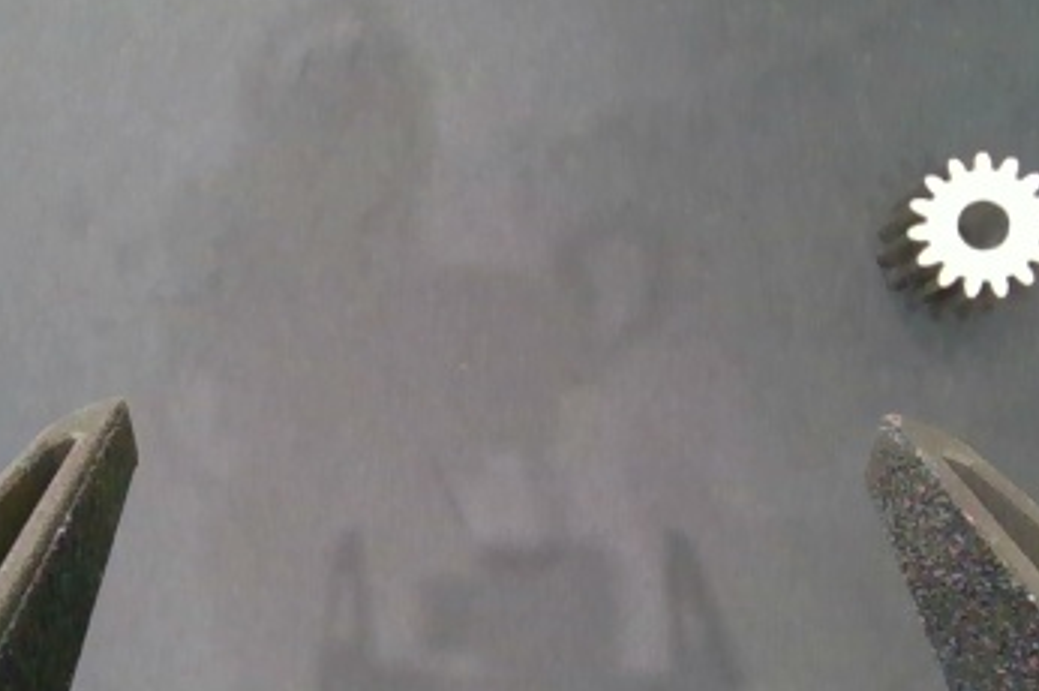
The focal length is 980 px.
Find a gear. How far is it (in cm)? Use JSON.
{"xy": [977, 229], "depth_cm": 28.7}
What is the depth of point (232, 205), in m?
0.33
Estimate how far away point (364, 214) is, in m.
0.32
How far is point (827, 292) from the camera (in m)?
0.31
